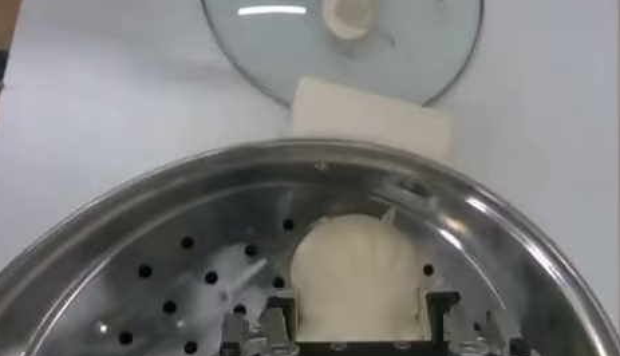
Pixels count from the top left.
Input: camera to the surface at <85, 315> distance pls
[A] 42 cm [B] 21 cm [C] 85 cm
Output: [B]
Input: camera to the surface at <277, 78> distance pls
[A] 22 cm [B] 41 cm [C] 12 cm
Output: [B]
Input: camera to the surface at <371, 236> distance pls
[A] 24 cm [B] 11 cm [C] 5 cm
Output: [A]
Input: camera to the surface at <181, 175> distance pls
[A] 6 cm [B] 43 cm [C] 23 cm [D] 12 cm
Output: [C]
Input: camera to the surface at <310, 118> distance pls
[A] 16 cm [B] 27 cm
Output: [B]
Input: camera to the surface at <170, 38> distance pls
[A] 65 cm [B] 41 cm
Output: [B]
